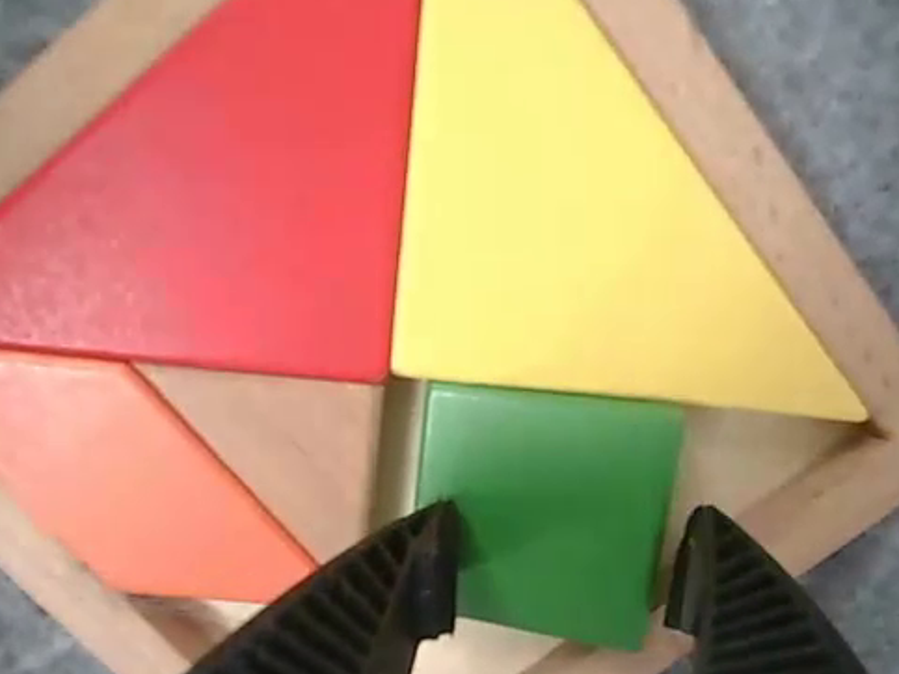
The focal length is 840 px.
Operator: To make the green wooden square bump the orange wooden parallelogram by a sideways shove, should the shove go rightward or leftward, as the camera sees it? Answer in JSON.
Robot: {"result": "leftward"}
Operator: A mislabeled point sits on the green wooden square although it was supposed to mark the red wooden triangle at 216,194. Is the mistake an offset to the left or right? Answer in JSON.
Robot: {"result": "right"}
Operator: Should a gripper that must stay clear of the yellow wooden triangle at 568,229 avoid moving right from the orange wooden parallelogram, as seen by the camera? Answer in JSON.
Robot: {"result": "yes"}
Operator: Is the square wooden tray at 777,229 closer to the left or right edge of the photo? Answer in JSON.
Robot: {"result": "right"}
